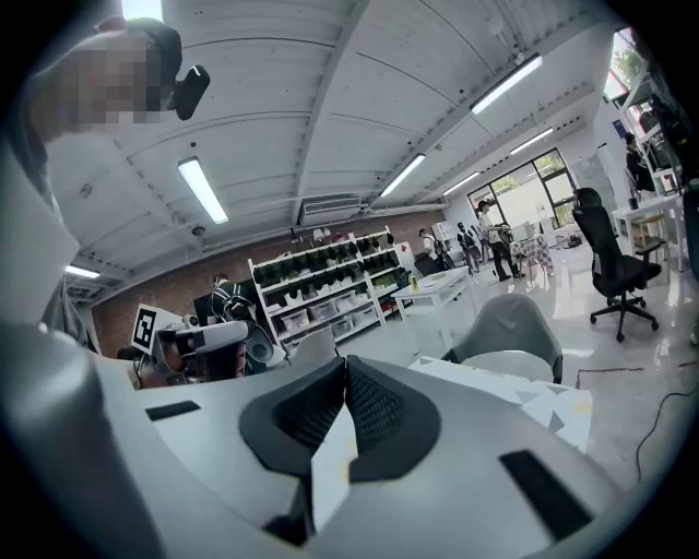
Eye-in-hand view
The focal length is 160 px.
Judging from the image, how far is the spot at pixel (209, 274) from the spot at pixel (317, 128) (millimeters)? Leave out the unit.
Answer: 3189
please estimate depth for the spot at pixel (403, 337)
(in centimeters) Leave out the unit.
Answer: 235.7
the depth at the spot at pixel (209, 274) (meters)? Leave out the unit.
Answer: 2.713
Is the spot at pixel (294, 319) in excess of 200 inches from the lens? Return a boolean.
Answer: False
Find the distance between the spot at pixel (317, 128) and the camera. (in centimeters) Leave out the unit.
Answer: 135.7
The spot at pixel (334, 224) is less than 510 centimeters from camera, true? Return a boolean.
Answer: True
